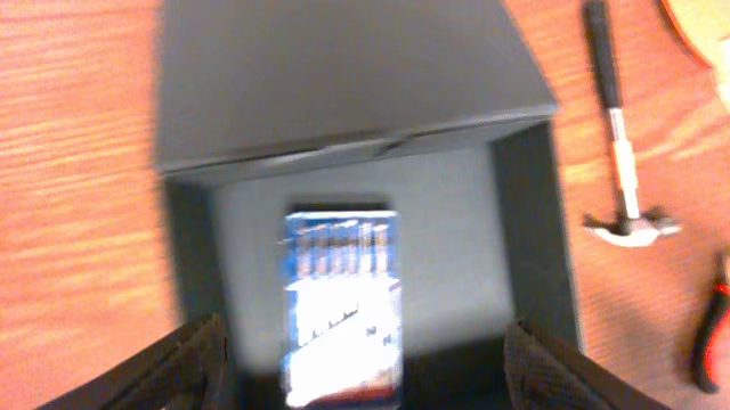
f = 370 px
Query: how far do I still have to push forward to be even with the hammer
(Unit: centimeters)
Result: Still 16.3 cm.
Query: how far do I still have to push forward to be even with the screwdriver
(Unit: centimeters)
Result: Still 12.4 cm.
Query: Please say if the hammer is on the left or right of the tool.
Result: It's right for the hammer.
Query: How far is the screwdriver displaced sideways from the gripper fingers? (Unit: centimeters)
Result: 25.8 cm right, roughly.
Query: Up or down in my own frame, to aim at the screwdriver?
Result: Down in the wrist-cam view.
